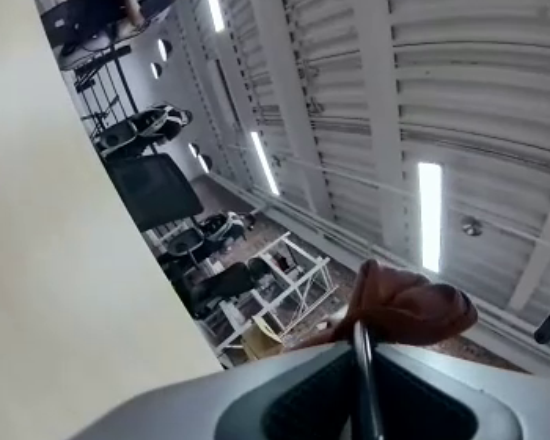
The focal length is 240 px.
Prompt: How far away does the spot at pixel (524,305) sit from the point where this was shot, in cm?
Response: 148.8

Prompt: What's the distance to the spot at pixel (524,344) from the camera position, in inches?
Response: 58.5

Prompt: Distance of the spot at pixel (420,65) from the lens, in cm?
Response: 166.5

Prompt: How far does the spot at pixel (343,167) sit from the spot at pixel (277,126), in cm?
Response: 166.6

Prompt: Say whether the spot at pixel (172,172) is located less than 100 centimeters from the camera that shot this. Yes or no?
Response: No

